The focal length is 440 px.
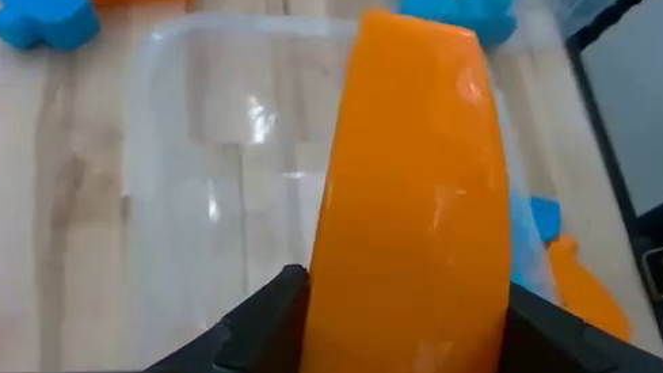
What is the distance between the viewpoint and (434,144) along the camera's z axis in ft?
0.277

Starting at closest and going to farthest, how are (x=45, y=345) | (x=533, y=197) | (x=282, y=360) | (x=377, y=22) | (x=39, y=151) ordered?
(x=282, y=360) < (x=377, y=22) < (x=45, y=345) < (x=39, y=151) < (x=533, y=197)

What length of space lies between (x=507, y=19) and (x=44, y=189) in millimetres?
432

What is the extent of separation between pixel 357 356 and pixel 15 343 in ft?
0.965

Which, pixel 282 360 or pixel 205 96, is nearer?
pixel 282 360

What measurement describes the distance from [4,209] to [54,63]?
123 millimetres

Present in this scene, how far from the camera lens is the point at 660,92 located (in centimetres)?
179.8

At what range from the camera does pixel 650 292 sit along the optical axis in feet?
1.271

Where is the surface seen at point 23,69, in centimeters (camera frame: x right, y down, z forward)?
(-23.5, -8.9, 34.8)

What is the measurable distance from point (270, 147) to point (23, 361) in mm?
221

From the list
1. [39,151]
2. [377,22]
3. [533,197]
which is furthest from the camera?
[533,197]

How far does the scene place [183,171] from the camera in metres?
0.344

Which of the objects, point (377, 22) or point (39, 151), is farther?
point (39, 151)

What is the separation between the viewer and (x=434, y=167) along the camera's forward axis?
8.3cm

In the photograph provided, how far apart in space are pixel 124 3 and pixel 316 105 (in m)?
0.186

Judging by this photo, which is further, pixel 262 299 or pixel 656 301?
pixel 656 301

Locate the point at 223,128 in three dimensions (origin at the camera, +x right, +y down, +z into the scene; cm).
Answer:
(-8.8, -4.7, 36.5)

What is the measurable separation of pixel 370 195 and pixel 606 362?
1.75 inches

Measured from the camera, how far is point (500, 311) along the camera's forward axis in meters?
0.080

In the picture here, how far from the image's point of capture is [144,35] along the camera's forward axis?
38.2 cm

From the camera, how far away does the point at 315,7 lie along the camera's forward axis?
43.4 centimetres

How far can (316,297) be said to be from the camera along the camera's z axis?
0.259 feet

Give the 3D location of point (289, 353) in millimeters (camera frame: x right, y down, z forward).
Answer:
(-7, 30, 77)
